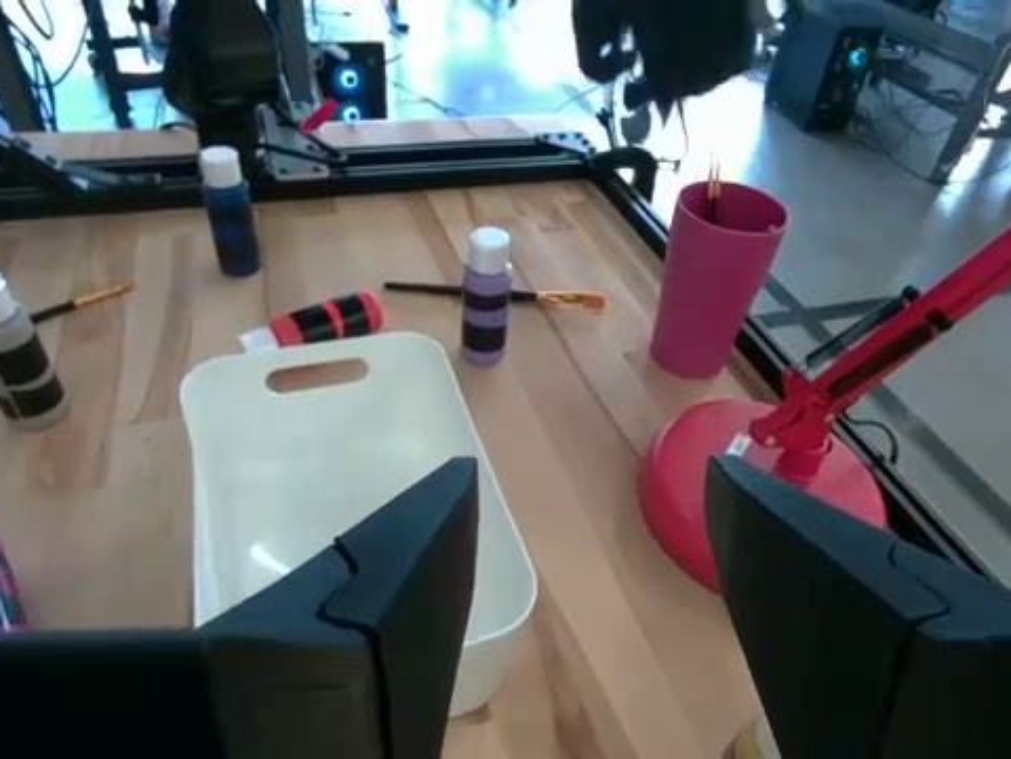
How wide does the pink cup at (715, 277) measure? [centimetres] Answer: 6.4 cm.
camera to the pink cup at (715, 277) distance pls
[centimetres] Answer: 45.6 cm.
